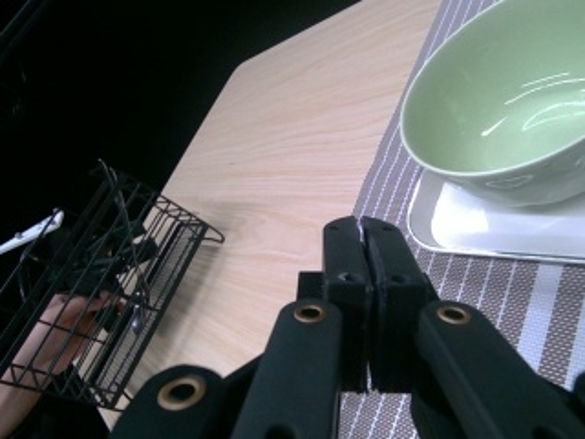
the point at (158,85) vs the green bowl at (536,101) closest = green bowl at (536,101)
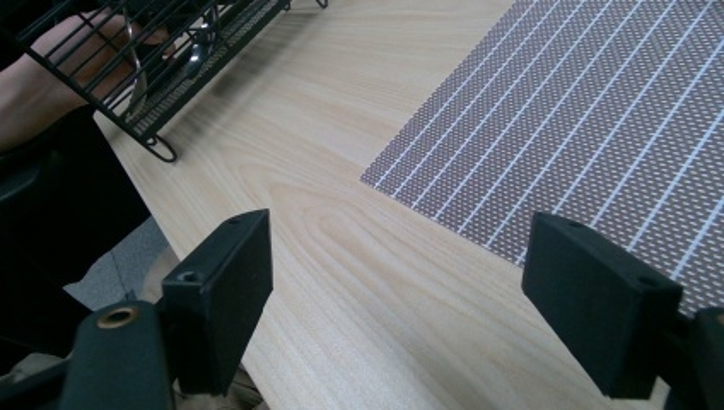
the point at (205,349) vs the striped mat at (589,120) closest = point at (205,349)
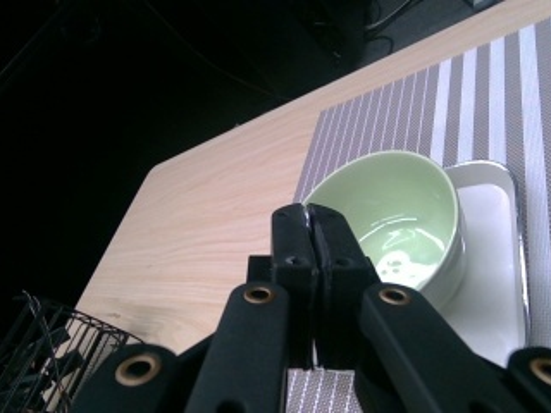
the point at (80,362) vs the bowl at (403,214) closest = bowl at (403,214)
